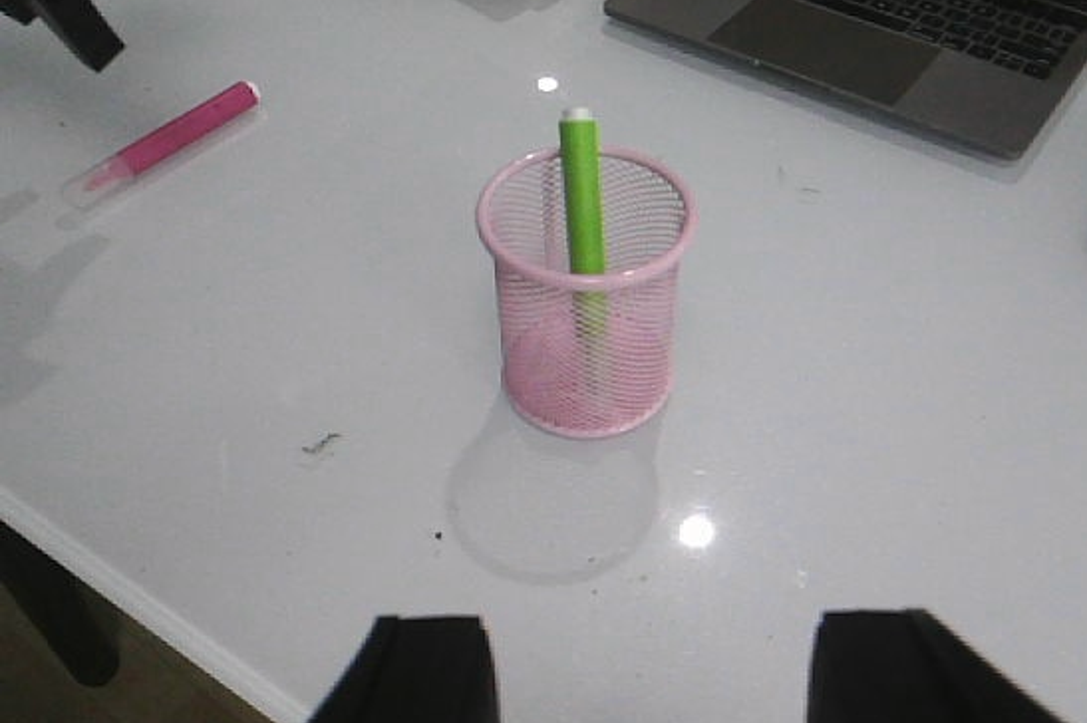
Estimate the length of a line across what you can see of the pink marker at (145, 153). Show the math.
Physical span ≈ 12.6 cm
Edge pixels: (70, 200), (256, 86)
Apparent span = √((256 − 70)² + (200 − 86)²) = 218 px
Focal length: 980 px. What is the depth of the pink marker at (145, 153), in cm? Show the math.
Depth = focal length × physical span / apparent span = 980 × 12.6 / 218 = 56.6 cm
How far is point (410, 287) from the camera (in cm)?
51.0
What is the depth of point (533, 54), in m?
0.661
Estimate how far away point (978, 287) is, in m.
0.523
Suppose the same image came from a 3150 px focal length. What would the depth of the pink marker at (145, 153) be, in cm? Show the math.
Depth = focal length × physical span / apparent span = 3150 × 12.6 / 218 = 182.1 cm
